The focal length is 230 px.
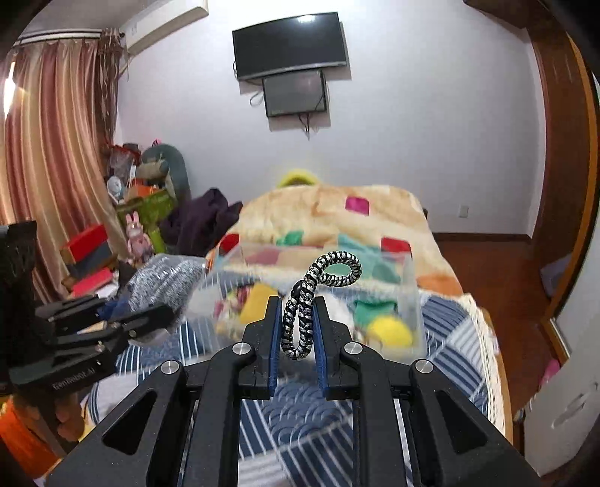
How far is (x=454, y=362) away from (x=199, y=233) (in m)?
0.795

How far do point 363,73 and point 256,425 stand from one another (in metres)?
1.678

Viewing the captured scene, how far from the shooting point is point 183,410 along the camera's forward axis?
5.7cm

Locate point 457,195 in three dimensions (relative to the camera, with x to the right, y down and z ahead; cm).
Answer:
(121.9, -39.8, 137.6)

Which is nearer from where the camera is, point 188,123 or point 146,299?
point 146,299

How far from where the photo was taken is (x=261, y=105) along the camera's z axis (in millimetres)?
1357

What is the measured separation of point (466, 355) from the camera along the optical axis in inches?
7.49

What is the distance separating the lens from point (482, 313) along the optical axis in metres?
0.256

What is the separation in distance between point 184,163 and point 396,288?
1821 mm

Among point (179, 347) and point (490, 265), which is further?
point (490, 265)

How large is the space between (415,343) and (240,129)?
1.670 m

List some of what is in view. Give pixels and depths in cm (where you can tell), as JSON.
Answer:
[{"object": "clear plastic bin", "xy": [411, 300]}, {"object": "looped black-and-white braided cord", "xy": [304, 315]}, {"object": "yellow ball", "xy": [390, 332], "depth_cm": 18.5}]

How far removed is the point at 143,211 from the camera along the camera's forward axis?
4.563ft

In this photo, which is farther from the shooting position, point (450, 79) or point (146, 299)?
point (450, 79)

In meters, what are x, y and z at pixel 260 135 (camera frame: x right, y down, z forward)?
(-0.230, -0.791, 1.471)

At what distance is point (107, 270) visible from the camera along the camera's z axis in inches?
30.85

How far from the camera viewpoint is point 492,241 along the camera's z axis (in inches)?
57.22

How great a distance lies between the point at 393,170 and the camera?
1.413 meters
